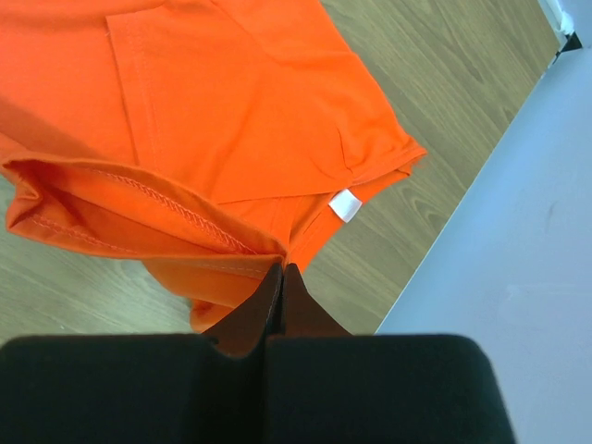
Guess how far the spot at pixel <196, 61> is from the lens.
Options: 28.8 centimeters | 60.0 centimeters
28.8 centimeters
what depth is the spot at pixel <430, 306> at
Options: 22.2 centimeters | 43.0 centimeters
43.0 centimeters
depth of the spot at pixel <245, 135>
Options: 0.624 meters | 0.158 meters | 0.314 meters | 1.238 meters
0.314 meters
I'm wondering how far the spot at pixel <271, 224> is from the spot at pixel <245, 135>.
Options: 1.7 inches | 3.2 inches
3.2 inches
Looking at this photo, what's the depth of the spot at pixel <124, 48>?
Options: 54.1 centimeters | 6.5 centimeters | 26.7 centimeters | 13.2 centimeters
26.7 centimeters
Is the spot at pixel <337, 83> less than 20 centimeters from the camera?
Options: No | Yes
No
